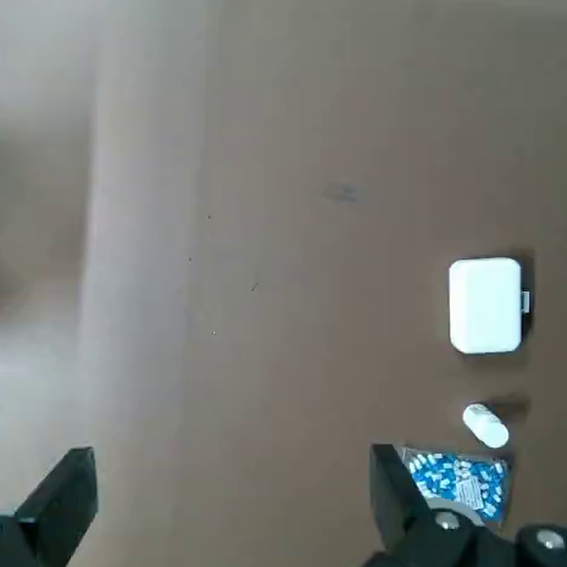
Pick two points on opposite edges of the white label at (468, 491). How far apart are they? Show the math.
Real size ~ 3.8 cm
Edge pixels: (466, 479), (471, 508)
Size in the image = sqrt((471 - 466)**2 + (508 - 479)**2) = 29 px
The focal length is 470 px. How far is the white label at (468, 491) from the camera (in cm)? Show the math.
Depth = focal length * real size / size in the image = 470 * 3.8 / 29 = 61.6 cm
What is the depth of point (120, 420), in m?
0.60
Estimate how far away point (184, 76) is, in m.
0.55
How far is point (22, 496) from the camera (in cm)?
62.0
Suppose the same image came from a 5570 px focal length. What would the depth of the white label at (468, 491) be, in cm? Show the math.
Depth = focal length * real size / size in the image = 5570 * 3.8 / 29 = 729.9 cm
